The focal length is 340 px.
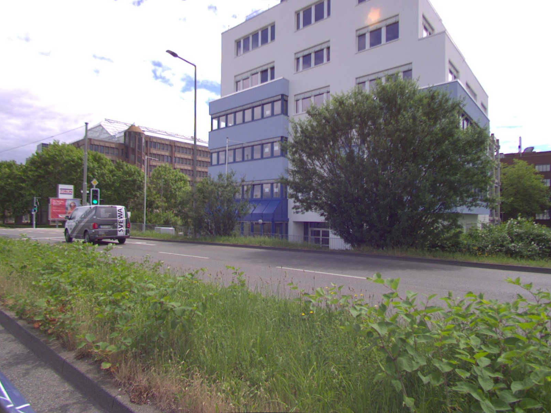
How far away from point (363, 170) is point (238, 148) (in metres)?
23.5

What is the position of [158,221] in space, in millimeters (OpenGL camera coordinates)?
(-13274, -1601, -38654)

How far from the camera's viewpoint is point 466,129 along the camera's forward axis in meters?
11.6

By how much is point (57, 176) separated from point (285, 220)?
148 ft

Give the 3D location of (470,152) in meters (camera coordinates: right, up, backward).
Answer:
(5.98, 1.62, -10.70)

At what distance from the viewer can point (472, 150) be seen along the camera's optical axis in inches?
422

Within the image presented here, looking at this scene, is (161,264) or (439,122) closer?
(161,264)

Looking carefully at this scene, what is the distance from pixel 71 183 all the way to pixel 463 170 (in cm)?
6029

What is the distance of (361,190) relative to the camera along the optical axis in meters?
11.7

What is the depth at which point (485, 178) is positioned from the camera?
37.9ft

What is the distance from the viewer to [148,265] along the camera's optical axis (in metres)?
10.4

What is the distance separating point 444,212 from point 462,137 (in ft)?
8.45

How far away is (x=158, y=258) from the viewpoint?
11883 millimetres

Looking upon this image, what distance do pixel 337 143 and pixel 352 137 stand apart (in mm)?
614

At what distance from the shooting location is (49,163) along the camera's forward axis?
5600cm

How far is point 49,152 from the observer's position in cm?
5719

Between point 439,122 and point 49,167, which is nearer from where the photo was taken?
point 439,122

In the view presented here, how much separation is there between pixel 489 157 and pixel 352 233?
4886mm

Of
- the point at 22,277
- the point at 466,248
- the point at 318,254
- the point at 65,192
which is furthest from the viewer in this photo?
the point at 65,192

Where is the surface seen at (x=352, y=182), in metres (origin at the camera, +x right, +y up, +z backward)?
(2.62, 0.80, -11.80)

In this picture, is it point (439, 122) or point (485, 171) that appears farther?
point (439, 122)

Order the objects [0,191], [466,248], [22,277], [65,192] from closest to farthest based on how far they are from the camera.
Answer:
1. [22,277]
2. [466,248]
3. [65,192]
4. [0,191]

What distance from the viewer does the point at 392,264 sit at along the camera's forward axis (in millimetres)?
10239
